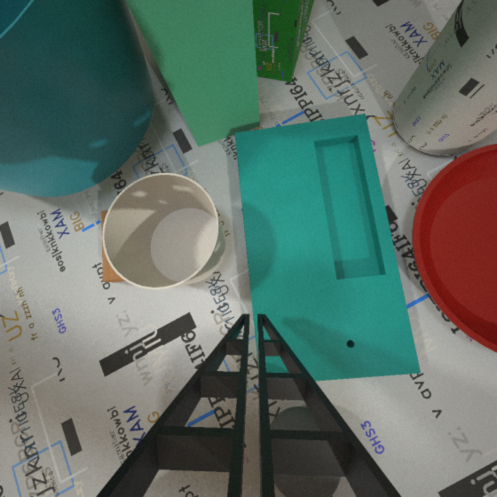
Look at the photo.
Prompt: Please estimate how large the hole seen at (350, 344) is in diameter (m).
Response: 0.005

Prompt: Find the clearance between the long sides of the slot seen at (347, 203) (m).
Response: 0.031

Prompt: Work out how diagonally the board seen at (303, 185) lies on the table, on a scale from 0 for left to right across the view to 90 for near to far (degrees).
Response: 84

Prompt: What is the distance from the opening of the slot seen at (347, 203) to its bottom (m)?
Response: 0.009

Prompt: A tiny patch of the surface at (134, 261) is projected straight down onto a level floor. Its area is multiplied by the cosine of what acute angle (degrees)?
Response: 85

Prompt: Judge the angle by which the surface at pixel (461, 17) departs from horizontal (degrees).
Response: 90

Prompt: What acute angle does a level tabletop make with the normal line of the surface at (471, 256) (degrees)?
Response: 90

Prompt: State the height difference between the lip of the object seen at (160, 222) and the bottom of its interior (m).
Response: 0.047

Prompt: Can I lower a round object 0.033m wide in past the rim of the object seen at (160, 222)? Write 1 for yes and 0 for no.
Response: 1

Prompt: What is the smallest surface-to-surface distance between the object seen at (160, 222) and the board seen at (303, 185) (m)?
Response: 0.014

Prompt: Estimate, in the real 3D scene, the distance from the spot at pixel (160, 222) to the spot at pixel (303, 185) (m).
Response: 0.113

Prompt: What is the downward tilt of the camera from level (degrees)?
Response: 79

